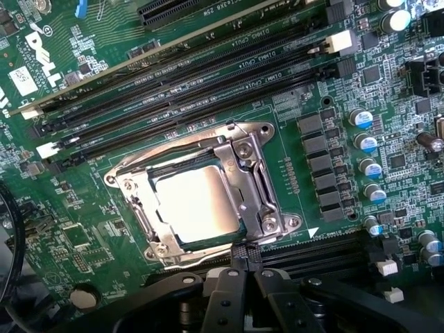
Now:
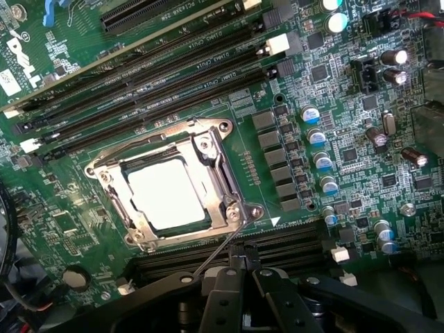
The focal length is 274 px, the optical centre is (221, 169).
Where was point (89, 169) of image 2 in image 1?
[108, 177]
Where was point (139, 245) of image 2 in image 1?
[161, 260]
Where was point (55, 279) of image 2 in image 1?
[59, 300]
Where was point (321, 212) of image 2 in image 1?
[363, 222]
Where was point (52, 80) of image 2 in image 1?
[75, 79]
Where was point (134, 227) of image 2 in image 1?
[157, 241]
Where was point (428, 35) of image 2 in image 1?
out of view
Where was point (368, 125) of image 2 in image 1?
[419, 130]
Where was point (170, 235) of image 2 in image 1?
[196, 249]
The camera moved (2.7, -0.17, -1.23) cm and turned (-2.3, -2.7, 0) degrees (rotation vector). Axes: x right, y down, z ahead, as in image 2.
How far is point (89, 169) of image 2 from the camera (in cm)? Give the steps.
Match in image 1: (108, 177)
Lens distortion: small
With the camera's turn undone = (108, 177) rotated by (2.3, 2.7, 0) degrees = (123, 166)
Parallax in x = 123 - 89 = 34 px
Pixels from centre = 123 - 221 = -98 px
Depth = (focal length * move right - pixels from centre * move ahead) / parallax = (274 * 2.7 - (-98) * (-1.23)) / 34 = (739.8 - 120.54) / 34 = 619.26 / 34 = 18.2 cm
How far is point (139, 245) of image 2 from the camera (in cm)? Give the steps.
Match in image 1: (161, 260)
Lens distortion: small
With the camera's turn undone = (161, 260) rotated by (2.3, 2.7, 0) degrees = (175, 247)
Parallax in x = 175 - 139 = 36 px
Pixels from centre = 175 - 221 = -46 px
Depth = (focal length * move right - pixels from centre * move ahead) / parallax = (274 * 2.7 - (-46) * (-1.23)) / 36 = (739.8 - 56.58) / 36 = 683.22 / 36 = 19.0 cm
